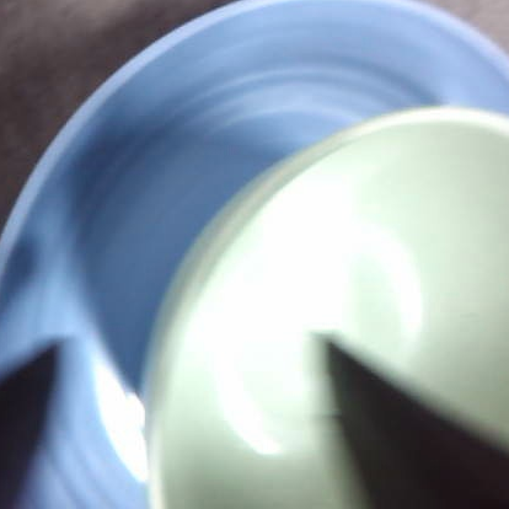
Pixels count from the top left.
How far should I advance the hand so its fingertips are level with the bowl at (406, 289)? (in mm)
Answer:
54 mm
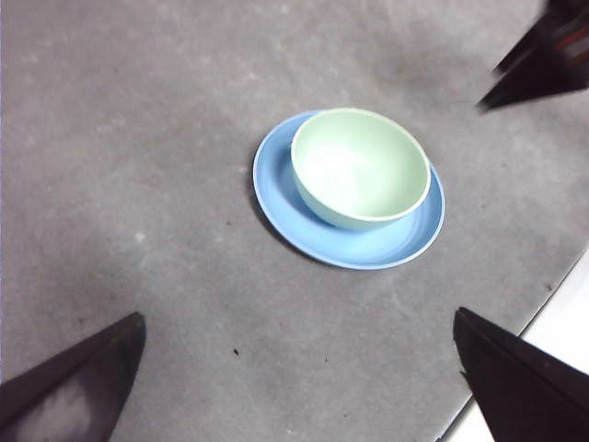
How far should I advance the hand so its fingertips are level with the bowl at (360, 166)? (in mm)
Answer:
352 mm
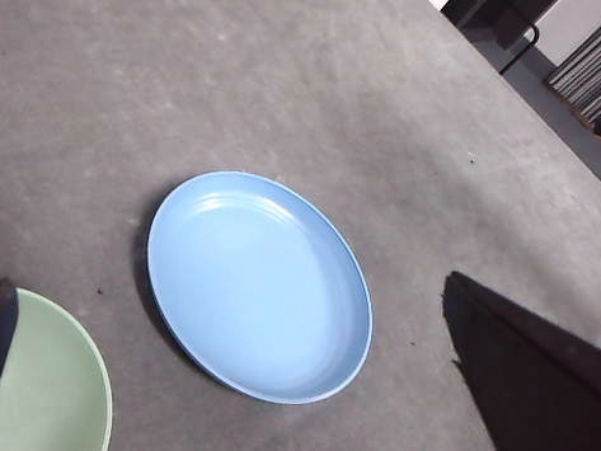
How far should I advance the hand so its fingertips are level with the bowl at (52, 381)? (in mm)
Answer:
177 mm
